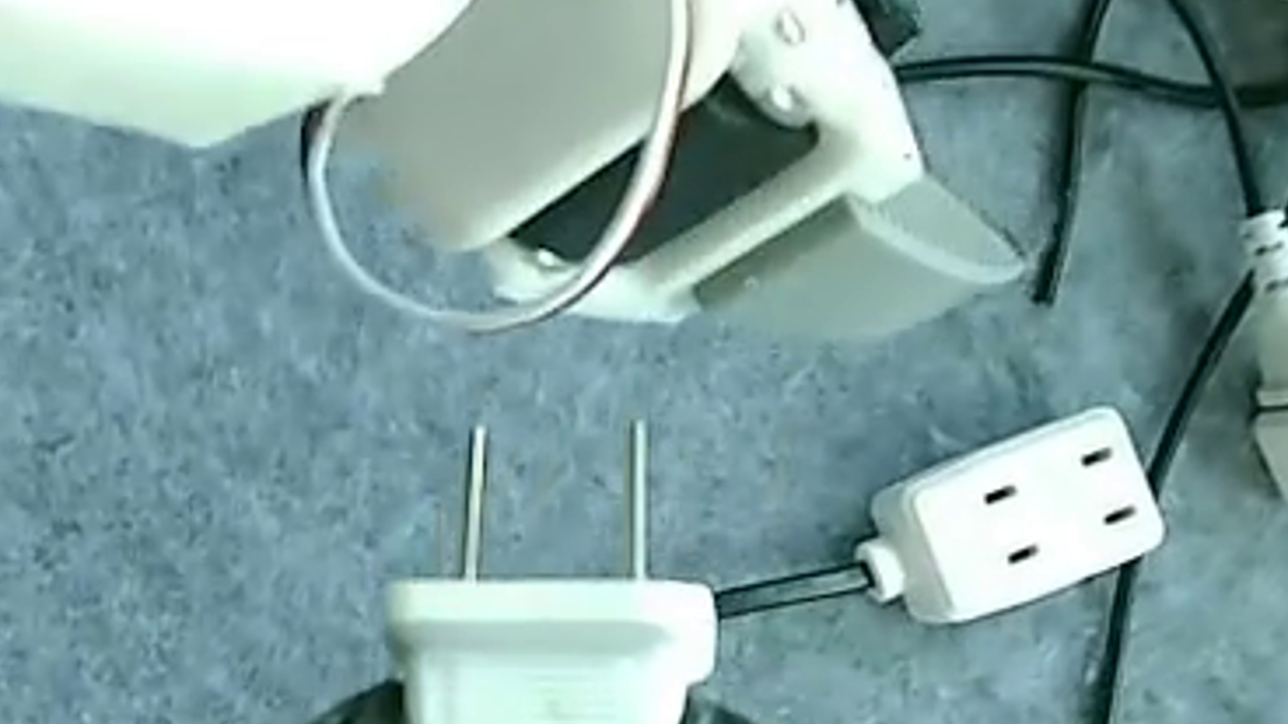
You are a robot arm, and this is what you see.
[request] Estimate the outlet socket's real width, not how big it looks in the image. No need to be exact.
[reply] 0.03 meters
[request] What's the overall length of the outlet socket? No need to be exact.
[reply] 0.06 meters
[request] The outlet socket — depth? No need to be exact.
[reply] 0.29 meters
[request] How far is the outlet socket at (1016,515) located from the two-prong plug at (540,673)? No need to be exact.
[reply] 0.19 meters
[request] What depth would a depth sensor at the camera report for the two-prong plug? No need to be exact.
[reply] 0.12 meters
